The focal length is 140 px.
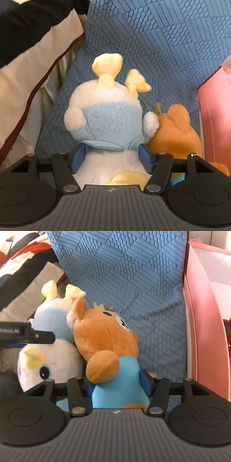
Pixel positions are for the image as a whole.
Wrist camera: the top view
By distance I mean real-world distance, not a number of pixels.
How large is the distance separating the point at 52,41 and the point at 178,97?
327mm

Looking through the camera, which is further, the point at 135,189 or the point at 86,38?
the point at 86,38

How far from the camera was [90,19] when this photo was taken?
26.5cm

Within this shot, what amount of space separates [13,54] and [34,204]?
17.6 centimetres

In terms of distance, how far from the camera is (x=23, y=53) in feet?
0.50

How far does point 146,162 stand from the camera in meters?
0.11

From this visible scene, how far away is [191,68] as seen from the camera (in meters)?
0.35

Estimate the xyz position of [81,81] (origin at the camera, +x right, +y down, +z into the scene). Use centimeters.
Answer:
(-7.5, -7.6, 30.1)

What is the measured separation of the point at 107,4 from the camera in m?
0.23

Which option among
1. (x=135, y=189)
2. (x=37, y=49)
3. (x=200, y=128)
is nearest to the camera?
(x=135, y=189)

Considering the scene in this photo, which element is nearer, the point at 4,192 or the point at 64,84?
the point at 4,192

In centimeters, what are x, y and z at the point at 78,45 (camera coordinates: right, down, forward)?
(-9.3, -17.7, 32.1)

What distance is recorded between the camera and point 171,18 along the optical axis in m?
0.24

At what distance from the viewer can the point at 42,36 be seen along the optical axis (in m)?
0.18

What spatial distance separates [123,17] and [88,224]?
343 mm

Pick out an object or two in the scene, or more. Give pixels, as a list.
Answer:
- white-and-blue plush [109,127]

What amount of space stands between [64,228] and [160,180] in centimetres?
5.3

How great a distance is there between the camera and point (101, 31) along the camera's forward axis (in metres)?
0.29
